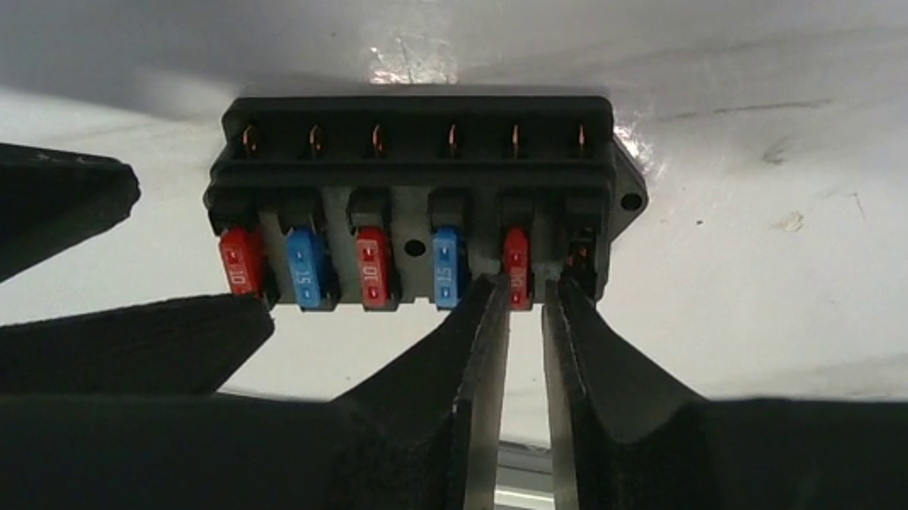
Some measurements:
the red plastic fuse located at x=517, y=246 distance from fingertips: 1.0 centimeters
